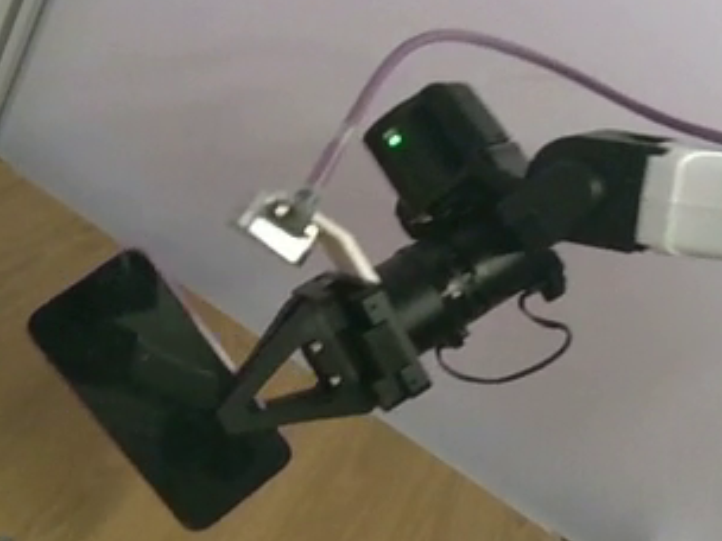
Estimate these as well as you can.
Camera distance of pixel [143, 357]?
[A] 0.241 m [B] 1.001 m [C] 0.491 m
[C] 0.491 m
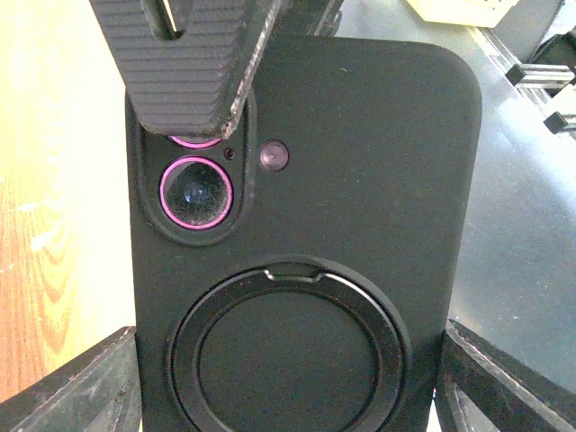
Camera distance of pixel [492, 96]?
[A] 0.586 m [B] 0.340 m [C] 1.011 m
[A] 0.586 m
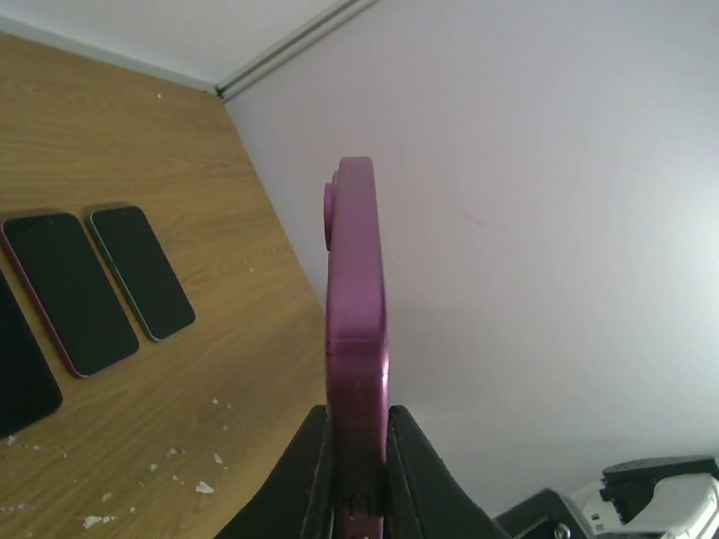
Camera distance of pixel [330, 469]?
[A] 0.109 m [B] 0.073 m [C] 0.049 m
[B] 0.073 m
